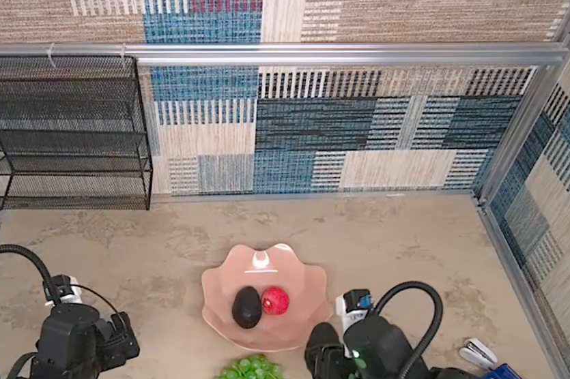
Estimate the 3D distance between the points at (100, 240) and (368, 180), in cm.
65.1
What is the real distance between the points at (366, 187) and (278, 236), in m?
0.28
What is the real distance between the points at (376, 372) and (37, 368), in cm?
39.3
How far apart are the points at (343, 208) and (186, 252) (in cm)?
38.6
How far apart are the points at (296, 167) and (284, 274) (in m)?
0.30
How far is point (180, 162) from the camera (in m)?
1.20
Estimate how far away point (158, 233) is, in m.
1.18
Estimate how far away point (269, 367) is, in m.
0.92
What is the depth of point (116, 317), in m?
0.73
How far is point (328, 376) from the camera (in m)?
0.71
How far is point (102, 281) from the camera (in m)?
1.10
